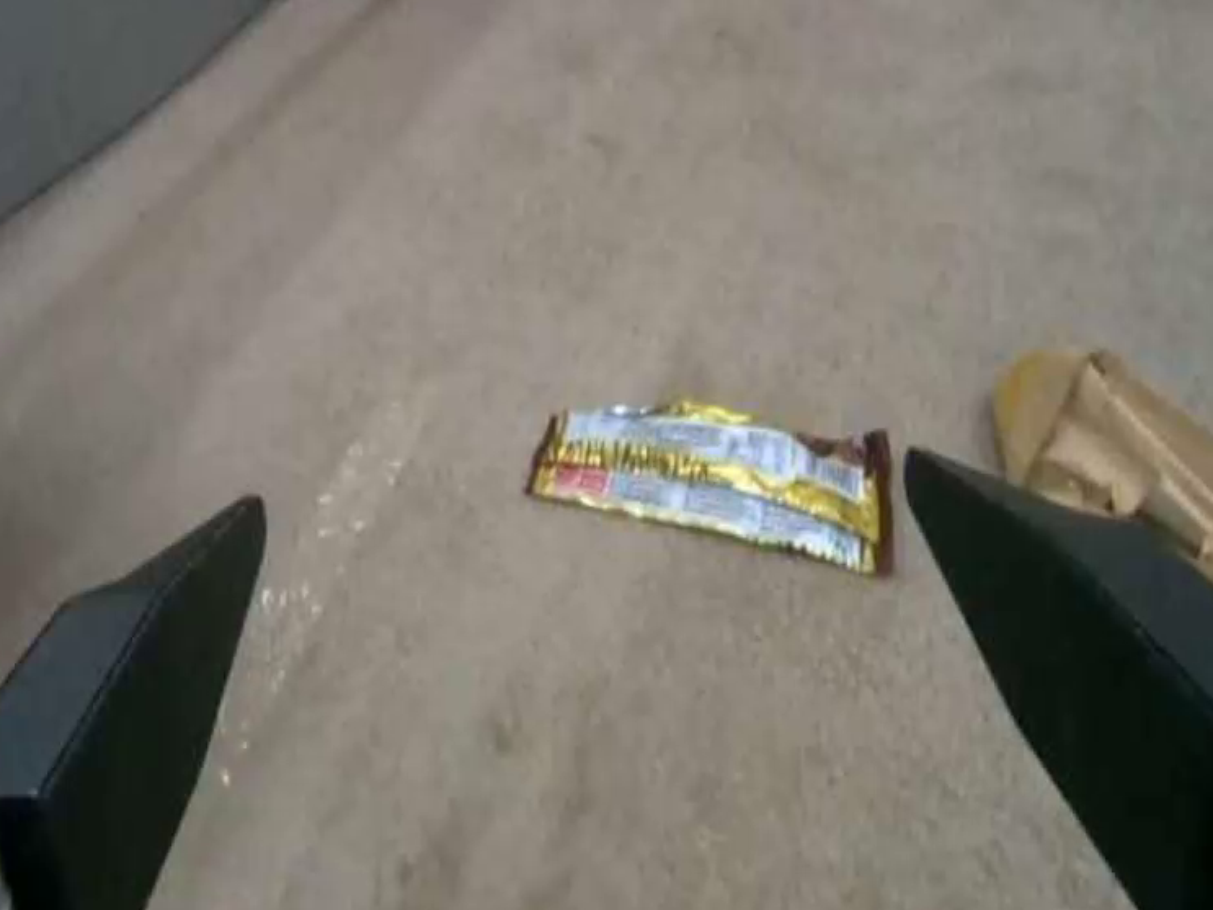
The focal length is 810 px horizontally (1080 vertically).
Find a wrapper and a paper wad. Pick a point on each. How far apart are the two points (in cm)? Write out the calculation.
Wrapper: pixel (715, 481), depth ≈ 46.3 cm
Paper wad: pixel (1161, 464), depth ≈ 37.6 cm
Gap across the image ≈ 19.0 cm
Depth gap = 46.3 − 37.6 = 8.7 cm
Straight-line distance = √(gap across the image² + depth gap²) = √(19.0² + 8.7²) = 20.9 cm
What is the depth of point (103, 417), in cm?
57.4
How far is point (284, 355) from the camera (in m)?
0.592
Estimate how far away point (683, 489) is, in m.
0.465
